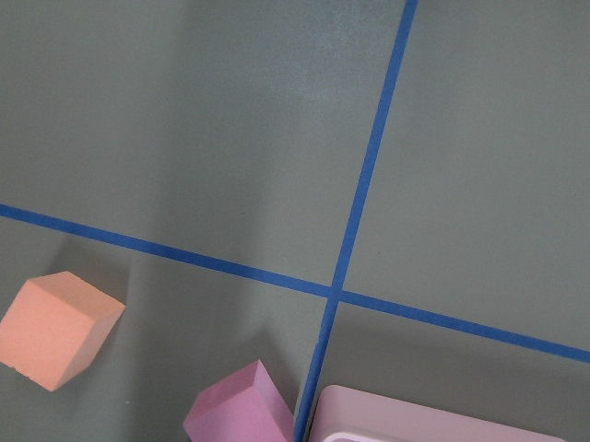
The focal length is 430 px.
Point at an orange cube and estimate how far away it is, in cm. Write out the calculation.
Pixel: (57, 327)
Edge pixels: (26, 376), (83, 280)
Apparent size = sqrt((83 - 26)**2 + (376 - 280)**2) = 112 px
Physical size ~ 8.3 cm
Distance = focal length * physical size / apparent size = 430 * 8.3 / 112 = 31.9 cm
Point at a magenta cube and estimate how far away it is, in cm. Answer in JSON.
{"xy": [241, 405], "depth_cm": 31.1}
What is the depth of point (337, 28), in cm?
36.4
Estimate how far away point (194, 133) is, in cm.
36.5
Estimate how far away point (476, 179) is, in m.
0.368
